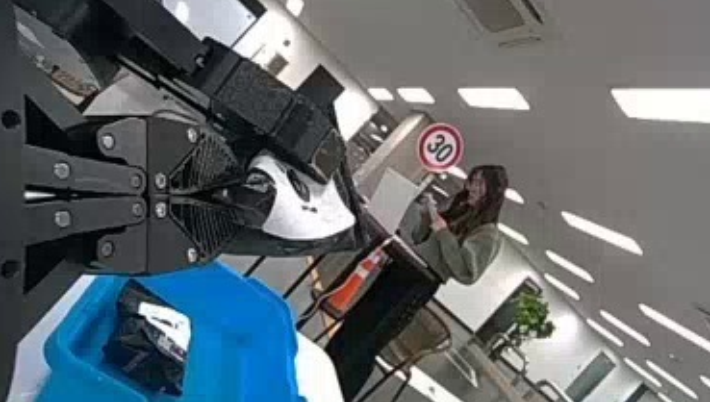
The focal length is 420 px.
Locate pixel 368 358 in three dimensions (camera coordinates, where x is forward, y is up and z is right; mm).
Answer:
(1961, -737, 65)

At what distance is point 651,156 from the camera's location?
311.1 cm

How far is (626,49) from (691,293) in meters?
3.613

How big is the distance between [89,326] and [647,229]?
4957 mm

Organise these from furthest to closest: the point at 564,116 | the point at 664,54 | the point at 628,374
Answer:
1. the point at 628,374
2. the point at 564,116
3. the point at 664,54

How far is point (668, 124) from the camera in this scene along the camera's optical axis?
8.829ft

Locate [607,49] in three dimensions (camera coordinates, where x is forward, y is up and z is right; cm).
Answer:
(255.7, 97.1, 160.9)

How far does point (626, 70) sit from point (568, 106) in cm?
84.4

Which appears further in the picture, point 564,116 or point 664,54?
point 564,116

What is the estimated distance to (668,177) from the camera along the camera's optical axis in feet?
10.378

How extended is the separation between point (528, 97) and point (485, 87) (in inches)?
24.71

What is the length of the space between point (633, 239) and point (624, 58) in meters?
2.814

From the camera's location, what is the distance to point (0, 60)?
0.332 feet

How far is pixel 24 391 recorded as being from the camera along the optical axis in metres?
0.326

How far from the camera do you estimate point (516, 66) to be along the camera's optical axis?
351.1cm

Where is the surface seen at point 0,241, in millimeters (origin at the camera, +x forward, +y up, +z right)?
(102, -10, -84)

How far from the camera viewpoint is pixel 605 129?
329.1cm

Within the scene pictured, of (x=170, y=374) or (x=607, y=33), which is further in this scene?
(x=607, y=33)

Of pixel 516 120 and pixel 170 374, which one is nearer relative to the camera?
pixel 170 374

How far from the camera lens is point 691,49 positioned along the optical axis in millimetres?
2095

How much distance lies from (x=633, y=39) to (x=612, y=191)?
2.135 metres

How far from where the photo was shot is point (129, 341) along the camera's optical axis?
386 millimetres

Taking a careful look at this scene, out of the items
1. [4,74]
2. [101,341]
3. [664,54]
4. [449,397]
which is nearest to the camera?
[4,74]
